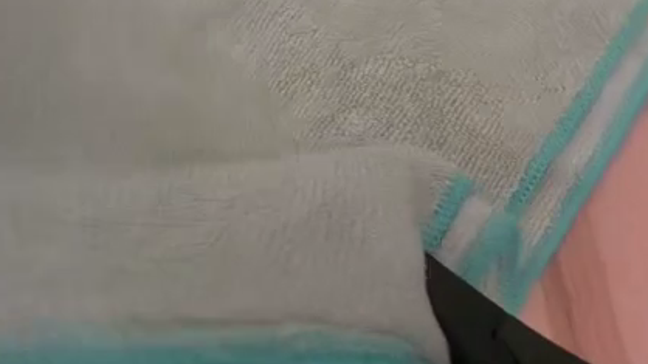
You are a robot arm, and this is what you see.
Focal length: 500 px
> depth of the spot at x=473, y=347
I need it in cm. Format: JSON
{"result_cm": 6.4}
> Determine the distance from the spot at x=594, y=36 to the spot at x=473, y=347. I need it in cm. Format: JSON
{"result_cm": 15.1}
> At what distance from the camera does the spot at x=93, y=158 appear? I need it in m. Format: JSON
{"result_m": 0.180}
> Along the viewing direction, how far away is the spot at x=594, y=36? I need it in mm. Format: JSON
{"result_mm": 172}
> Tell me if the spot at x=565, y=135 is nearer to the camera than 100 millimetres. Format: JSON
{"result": false}
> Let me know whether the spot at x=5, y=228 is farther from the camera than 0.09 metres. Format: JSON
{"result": true}
